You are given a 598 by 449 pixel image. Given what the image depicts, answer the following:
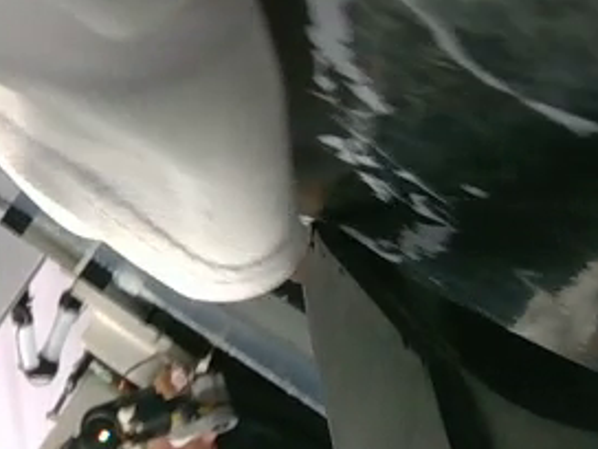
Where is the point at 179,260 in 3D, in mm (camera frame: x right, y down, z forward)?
(-17, 5, 125)

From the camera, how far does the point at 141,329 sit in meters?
1.02

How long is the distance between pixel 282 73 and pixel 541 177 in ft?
0.10

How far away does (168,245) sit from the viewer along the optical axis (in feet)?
0.40

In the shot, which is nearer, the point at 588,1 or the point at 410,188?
the point at 588,1

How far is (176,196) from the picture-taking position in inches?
4.14

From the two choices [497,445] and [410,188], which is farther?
[410,188]

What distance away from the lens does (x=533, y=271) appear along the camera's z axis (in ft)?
0.37

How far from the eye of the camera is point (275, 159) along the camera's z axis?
0.10 m

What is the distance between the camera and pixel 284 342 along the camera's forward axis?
33.5cm

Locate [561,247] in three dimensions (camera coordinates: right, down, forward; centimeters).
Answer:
(2.8, 0.2, 9.9)

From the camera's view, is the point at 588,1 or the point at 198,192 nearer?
the point at 588,1

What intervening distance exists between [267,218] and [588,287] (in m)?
0.04

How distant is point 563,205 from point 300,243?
0.05m

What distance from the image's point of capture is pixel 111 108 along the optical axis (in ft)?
0.27

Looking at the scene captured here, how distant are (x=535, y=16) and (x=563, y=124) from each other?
0.01m

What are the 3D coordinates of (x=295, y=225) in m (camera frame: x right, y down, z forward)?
(-0.001, 0.000, 0.127)

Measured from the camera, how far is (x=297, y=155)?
0.12 metres

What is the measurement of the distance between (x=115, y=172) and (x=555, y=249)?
2.04 inches

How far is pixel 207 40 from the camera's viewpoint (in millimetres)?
77

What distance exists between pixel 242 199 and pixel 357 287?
0.02 meters
